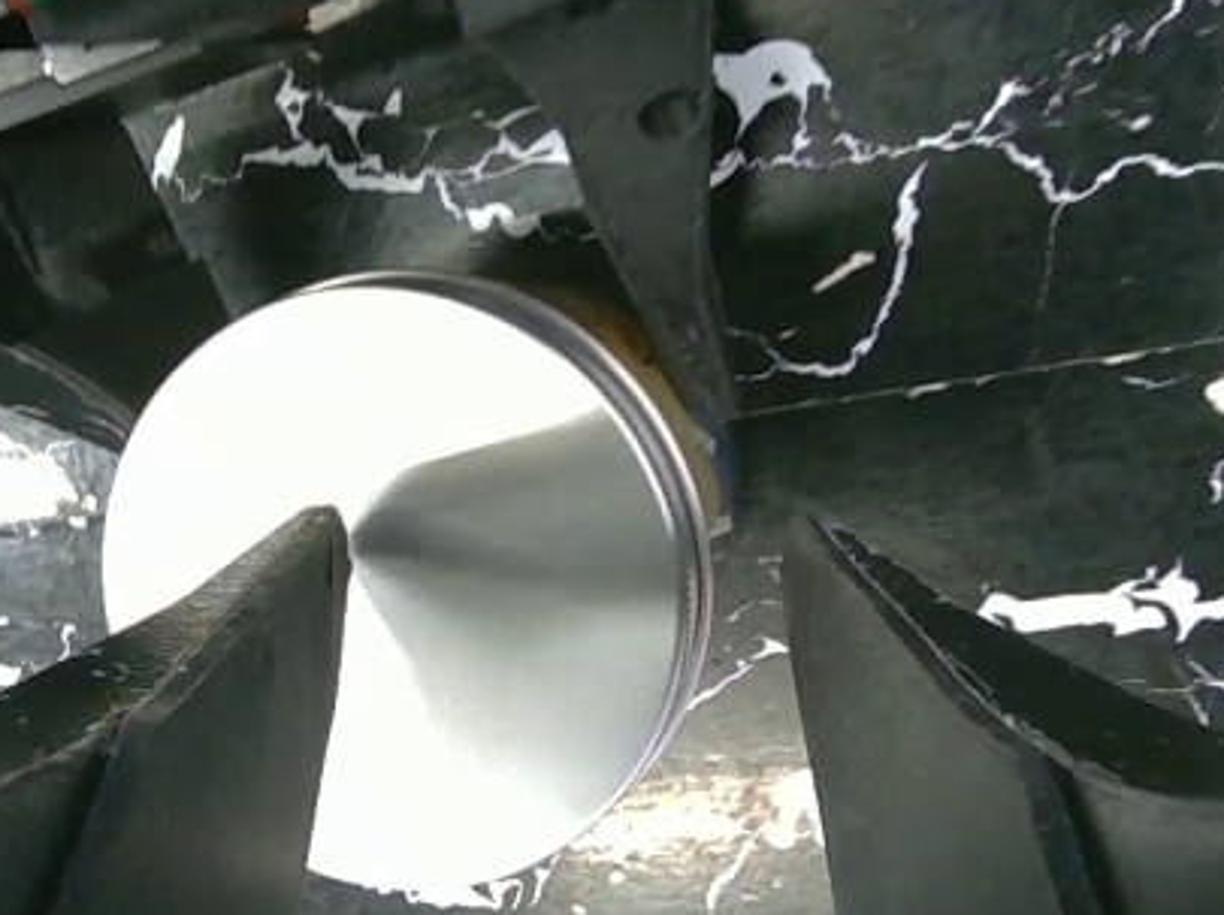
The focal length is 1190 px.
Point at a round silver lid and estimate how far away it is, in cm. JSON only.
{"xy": [500, 469], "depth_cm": 15.0}
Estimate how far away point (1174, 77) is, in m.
0.188
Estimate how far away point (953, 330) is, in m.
0.201
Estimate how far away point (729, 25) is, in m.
0.203
